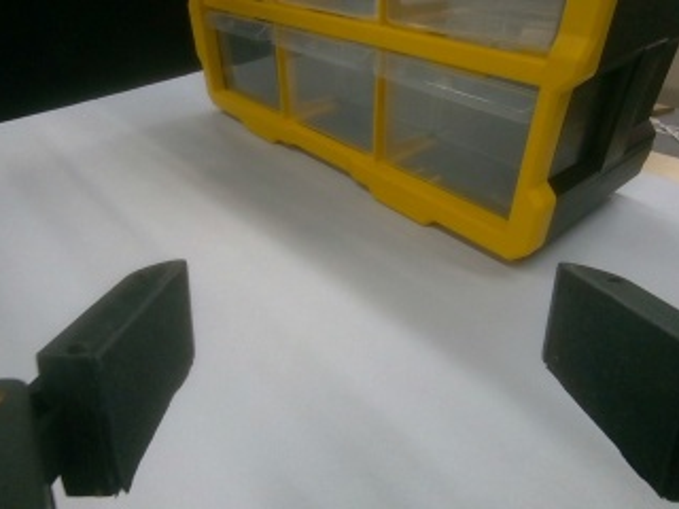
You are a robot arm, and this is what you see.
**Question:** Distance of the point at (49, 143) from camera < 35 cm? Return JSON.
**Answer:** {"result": false}

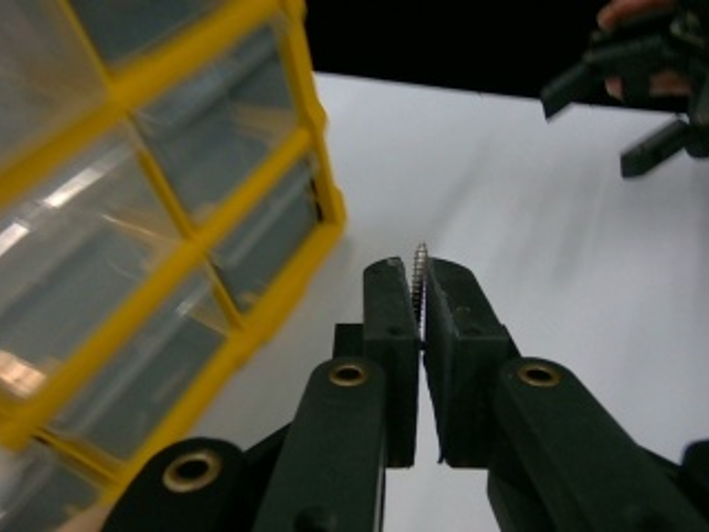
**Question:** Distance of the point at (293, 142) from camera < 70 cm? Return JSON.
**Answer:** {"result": true}

